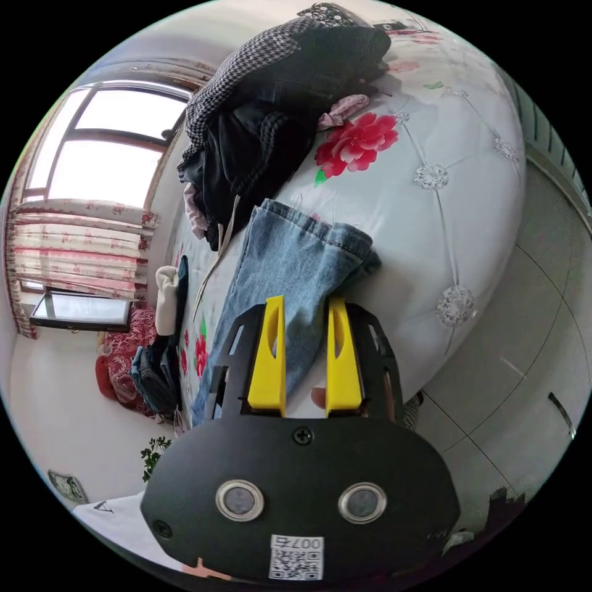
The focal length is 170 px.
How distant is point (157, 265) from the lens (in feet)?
4.588

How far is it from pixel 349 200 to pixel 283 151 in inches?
5.56

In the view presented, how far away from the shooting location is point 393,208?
124 millimetres

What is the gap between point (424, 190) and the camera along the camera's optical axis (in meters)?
0.101

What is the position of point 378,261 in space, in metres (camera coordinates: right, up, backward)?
(0.068, 0.033, -0.133)

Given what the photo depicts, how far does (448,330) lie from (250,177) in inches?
12.86

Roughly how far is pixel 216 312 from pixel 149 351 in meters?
0.812

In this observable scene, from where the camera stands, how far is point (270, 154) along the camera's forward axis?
19.7 centimetres

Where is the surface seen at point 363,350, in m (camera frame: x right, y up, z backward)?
(0.032, -0.023, -0.077)

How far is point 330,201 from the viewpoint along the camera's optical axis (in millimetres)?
175

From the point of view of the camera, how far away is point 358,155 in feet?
0.490

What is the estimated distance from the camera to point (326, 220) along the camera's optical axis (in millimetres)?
177

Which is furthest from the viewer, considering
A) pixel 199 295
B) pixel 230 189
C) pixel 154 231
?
pixel 154 231

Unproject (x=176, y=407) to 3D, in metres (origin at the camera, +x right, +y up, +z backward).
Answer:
(-0.716, -0.623, -0.755)

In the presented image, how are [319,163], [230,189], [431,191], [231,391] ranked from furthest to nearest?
1. [230,189]
2. [319,163]
3. [431,191]
4. [231,391]

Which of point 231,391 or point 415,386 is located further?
point 415,386

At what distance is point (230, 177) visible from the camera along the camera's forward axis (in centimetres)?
25.0

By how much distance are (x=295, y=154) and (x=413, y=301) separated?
25.4 centimetres

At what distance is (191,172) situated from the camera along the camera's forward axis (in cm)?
32.5

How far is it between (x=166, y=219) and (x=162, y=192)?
0.889 feet

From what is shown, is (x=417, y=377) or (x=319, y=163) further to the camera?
(x=319, y=163)

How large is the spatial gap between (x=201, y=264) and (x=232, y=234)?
23.6 cm

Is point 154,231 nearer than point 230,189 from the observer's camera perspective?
No
